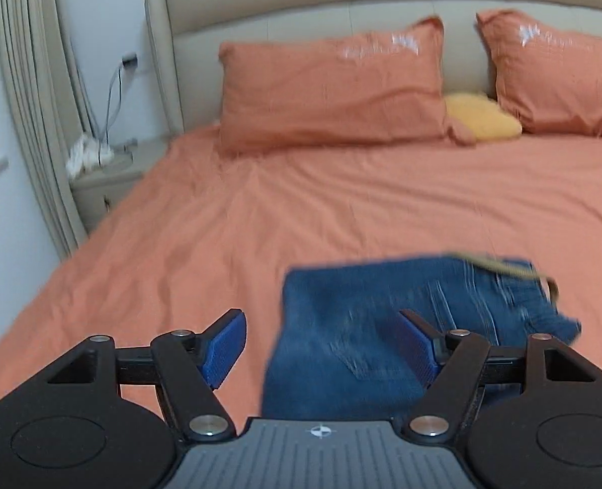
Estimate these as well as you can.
Prompt: The curtain at (32, 67) is how far from the camera, in centimeters?
Response: 113.0 centimeters

Prompt: The jeans at (368, 301) are how far from the nightstand at (112, 177), in centimeters?
Response: 108.1 centimeters

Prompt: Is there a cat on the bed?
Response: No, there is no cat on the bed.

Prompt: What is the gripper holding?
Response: Nothing

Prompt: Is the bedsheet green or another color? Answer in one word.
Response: Orange

